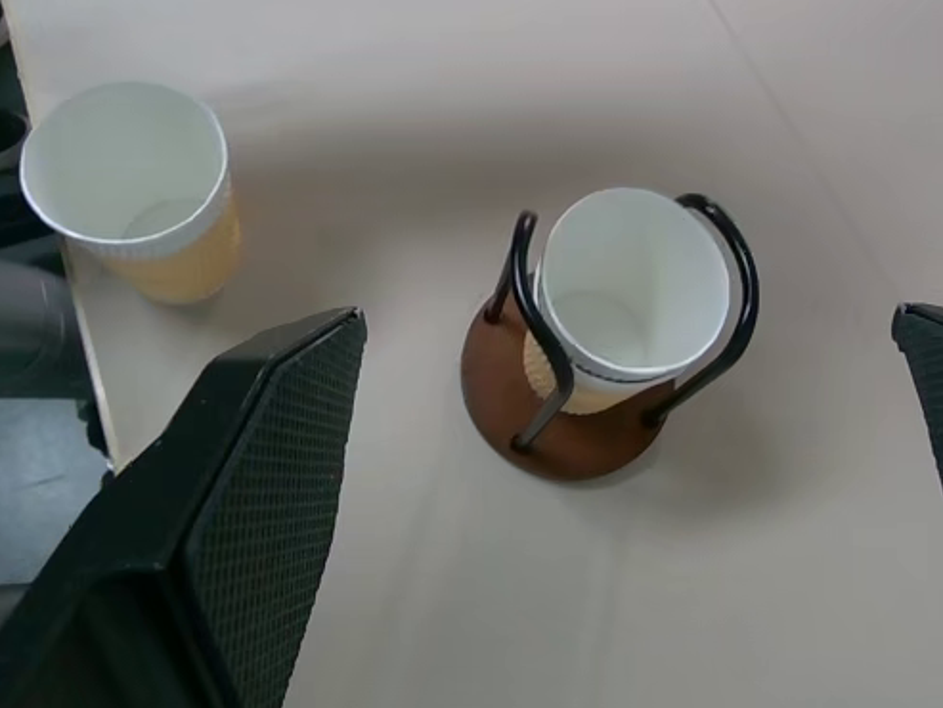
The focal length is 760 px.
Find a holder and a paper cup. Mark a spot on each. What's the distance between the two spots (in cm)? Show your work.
Holder: at (546, 442), depth ≈ 33.5 cm
Paper cup: at (125, 167), depth ≈ 31.6 cm
Difference across the image ≈ 21.5 cm
Depth difference = 33.5 − 31.6 = 1.9 cm
Distance = √(difference across the image² + depth difference²) = √(21.5² + 1.9²) = 21.6 cm
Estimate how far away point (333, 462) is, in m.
0.090
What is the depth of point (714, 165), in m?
0.425
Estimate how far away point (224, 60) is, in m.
0.395
